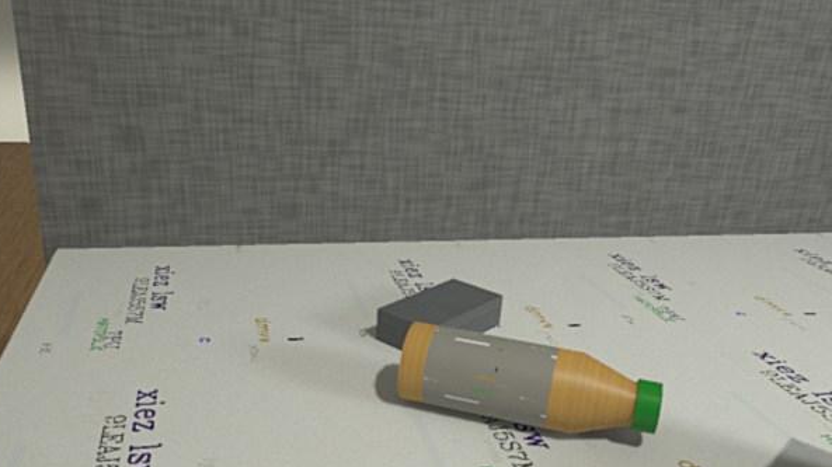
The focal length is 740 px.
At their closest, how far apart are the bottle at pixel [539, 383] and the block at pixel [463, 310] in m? 0.02m
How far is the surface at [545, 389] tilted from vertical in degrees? 24 degrees
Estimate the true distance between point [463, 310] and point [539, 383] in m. 0.13m
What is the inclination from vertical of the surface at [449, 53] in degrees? 0 degrees
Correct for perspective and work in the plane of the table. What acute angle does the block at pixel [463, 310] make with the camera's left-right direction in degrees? 51 degrees
